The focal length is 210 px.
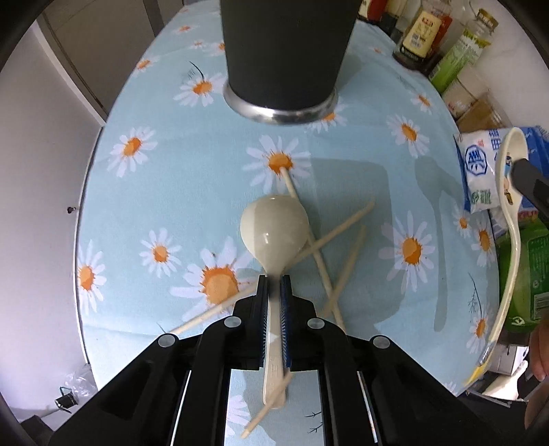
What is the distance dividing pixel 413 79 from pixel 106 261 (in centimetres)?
45.1

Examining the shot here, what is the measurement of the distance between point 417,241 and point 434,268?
33 millimetres

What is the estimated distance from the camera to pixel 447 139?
0.188 meters

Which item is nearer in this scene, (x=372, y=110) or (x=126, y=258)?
(x=126, y=258)

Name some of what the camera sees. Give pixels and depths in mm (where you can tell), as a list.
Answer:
- pale grey-green spoon (274,226): 128 mm
- black utensil cup (284,51): 106 mm
- daisy tablecloth (343,144): 172 mm
- green packet (528,274)

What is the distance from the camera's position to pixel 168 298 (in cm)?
13.5

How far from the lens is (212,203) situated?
0.502 feet

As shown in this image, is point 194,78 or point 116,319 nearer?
point 116,319

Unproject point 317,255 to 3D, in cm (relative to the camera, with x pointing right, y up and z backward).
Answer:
(2.9, -1.9, -14.8)

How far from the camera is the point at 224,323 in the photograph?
0.078m

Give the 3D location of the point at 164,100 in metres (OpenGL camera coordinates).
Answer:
(-0.123, 0.142, -0.178)

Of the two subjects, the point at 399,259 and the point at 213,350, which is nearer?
the point at 213,350

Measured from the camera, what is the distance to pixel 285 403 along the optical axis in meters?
0.120

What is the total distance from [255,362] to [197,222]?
110mm

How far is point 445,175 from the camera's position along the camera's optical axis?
174 millimetres

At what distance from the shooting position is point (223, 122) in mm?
171

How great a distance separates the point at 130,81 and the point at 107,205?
0.654ft

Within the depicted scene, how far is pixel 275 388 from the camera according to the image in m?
0.122
